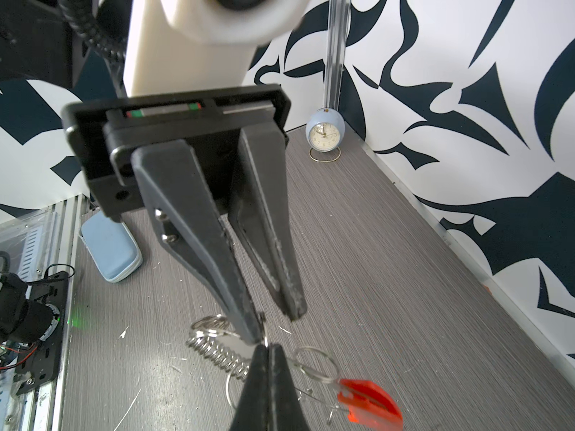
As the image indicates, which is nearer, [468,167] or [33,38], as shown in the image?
[33,38]

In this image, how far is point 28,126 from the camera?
462mm

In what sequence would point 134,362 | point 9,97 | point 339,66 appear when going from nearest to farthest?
point 134,362 < point 9,97 < point 339,66

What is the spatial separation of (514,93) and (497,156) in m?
0.082

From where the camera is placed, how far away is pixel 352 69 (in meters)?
0.609

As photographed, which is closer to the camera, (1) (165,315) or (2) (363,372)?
(2) (363,372)

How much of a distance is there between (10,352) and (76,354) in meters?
0.114

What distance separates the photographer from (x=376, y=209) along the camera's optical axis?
1.701ft

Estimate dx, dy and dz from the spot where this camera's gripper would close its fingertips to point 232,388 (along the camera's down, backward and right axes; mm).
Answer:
(198, -270, -77)

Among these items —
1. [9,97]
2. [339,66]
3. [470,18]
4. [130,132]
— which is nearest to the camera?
[130,132]

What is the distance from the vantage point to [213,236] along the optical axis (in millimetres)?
91

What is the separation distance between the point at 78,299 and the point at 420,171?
0.737 meters

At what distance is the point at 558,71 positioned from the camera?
11.68 inches

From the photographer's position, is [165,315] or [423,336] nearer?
[423,336]

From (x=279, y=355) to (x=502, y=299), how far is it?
510mm

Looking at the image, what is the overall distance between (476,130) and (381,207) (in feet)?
0.623

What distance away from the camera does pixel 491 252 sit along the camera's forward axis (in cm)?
43.9

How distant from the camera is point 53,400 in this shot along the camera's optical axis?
0.363 m

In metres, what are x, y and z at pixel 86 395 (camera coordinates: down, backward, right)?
(0.275, -0.365, -0.328)

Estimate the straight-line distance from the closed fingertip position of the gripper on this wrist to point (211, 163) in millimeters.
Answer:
83

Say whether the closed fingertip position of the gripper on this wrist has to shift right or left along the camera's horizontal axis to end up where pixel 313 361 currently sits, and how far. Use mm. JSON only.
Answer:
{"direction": "right", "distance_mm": 47}

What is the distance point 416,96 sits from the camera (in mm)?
471

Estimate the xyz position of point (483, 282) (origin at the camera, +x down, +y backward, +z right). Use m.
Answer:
(0.109, -0.447, 0.339)

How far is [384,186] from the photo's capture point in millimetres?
548

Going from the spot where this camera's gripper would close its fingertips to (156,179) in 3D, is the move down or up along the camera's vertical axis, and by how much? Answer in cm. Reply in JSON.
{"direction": "up", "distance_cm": 6.4}

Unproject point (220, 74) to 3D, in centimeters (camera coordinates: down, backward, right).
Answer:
(-6.2, -11.2, -3.2)

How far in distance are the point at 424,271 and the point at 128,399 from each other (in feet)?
1.736
